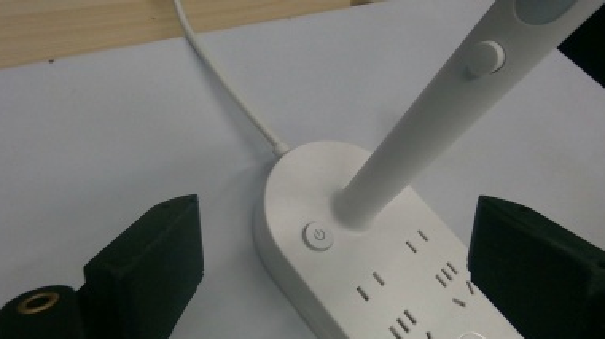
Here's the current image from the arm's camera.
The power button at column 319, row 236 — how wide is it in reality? Roughly 1.6cm.
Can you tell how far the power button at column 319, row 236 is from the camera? Roughly 17.6cm.
